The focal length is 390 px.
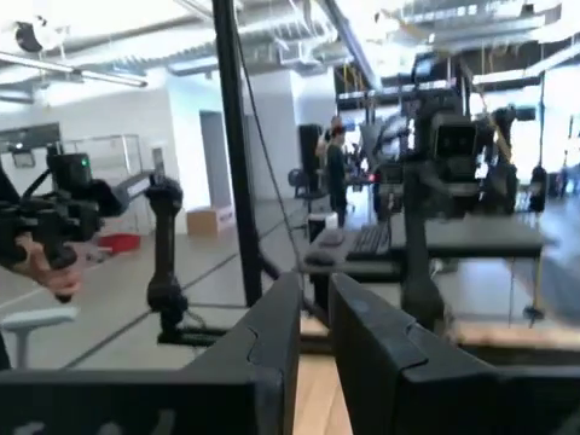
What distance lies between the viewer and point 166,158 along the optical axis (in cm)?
549.1

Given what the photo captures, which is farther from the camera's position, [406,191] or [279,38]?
[279,38]

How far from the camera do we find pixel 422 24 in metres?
4.86

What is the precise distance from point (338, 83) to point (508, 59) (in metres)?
2.21

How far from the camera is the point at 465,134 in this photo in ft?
1.48

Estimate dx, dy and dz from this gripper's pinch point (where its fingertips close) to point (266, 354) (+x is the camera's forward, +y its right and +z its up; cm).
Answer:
(-4.7, -1.2, -0.3)

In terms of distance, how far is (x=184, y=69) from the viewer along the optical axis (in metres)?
5.44

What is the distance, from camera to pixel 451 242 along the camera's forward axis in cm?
118.7

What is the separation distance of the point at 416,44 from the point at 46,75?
4.90 m

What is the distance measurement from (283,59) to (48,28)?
109.94 inches

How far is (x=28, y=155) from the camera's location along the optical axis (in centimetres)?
535.0

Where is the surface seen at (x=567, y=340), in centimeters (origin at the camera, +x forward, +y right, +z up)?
(82.9, 58.4, -25.9)

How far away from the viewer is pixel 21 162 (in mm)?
5360

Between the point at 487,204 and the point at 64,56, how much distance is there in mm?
5672

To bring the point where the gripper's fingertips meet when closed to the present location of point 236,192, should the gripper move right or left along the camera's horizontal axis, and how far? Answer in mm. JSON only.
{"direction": "left", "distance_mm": 122}

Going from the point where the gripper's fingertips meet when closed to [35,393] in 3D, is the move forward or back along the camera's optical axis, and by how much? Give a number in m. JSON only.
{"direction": "back", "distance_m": 0.074}

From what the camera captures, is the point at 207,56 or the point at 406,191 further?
the point at 207,56

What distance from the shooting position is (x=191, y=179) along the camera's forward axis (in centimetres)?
569.3

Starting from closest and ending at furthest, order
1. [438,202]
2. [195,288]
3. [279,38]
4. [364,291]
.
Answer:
[364,291], [438,202], [195,288], [279,38]

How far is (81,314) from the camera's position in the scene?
11.750ft

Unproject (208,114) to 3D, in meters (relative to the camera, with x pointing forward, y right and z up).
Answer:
(5.855, -1.223, 1.545)

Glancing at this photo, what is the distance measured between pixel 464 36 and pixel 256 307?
5.83 metres

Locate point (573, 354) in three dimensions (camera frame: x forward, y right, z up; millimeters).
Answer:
(776, 559, -271)

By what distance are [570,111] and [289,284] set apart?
6.39m

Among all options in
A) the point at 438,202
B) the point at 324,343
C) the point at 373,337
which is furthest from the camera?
the point at 324,343

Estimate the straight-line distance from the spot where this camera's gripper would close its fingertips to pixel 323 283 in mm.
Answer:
1119

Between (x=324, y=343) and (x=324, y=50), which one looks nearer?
(x=324, y=343)
